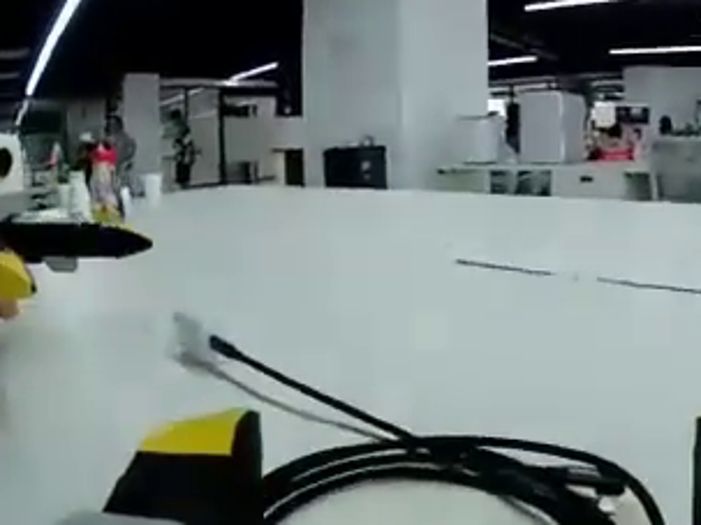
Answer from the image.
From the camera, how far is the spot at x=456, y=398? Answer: The spot at x=456, y=398 sits about 0.261 m away.
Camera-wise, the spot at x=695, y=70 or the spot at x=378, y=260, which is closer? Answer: The spot at x=378, y=260, it seems.
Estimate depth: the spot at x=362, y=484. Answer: It's 0.198 m away.
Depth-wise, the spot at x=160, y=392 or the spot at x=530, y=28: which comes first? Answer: It looks like the spot at x=160, y=392 is nearer.
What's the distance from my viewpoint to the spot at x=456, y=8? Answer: Roughly 3.276 m from the viewpoint.
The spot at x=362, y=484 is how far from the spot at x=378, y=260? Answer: That's roughly 0.415 m.
